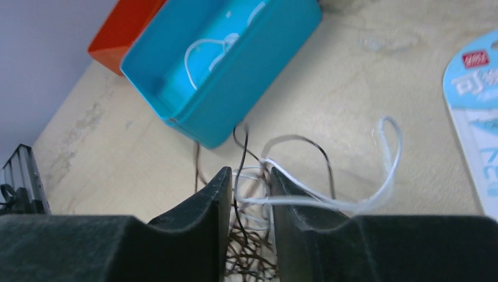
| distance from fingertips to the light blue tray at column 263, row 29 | 13.0cm. |
